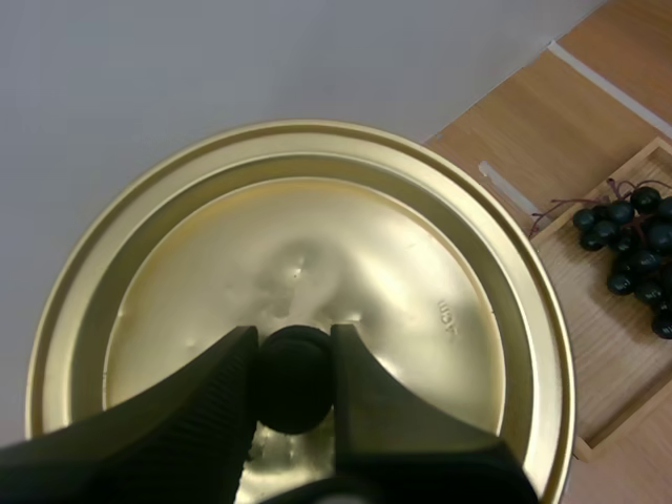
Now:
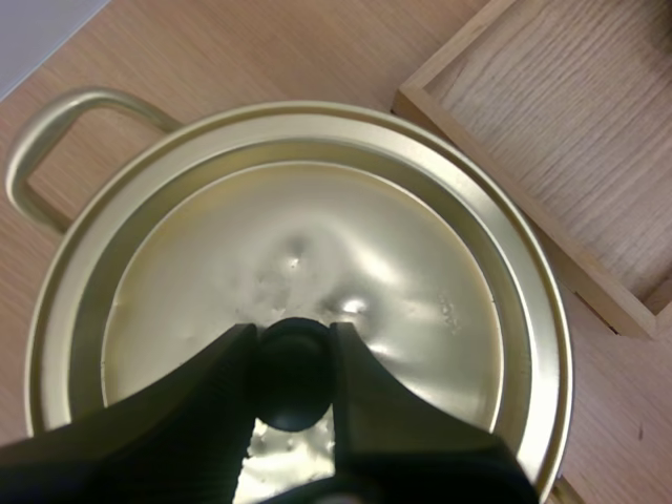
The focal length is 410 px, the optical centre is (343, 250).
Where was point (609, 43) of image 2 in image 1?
[574, 290]
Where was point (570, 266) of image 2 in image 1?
hidden
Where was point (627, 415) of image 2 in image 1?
out of view
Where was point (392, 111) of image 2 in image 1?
hidden
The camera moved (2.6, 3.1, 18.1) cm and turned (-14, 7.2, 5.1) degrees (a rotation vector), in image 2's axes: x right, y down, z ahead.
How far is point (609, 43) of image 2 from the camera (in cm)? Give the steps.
Same point in image 1: (574, 290)
Lens distortion: small
Without the rotation = (574, 290) rotated by (14, -7.2, -5.1) degrees = (511, 172)
Shift in y = 172 - 43 = 129 px
Pixels from centre = 172 - 250 = -78 px
Depth = (focal length * move down - pixels from centre * move ahead) / shift = (410 * 3.1 - (-78) * 18.1) / 129 = (1271 - (-1411.8)) / 129 = 2682.8 / 129 = 20.8 cm
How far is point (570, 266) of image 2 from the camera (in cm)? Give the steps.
Same point in image 1: hidden, so can't triangulate
Estimated depth ~ 18.6 cm
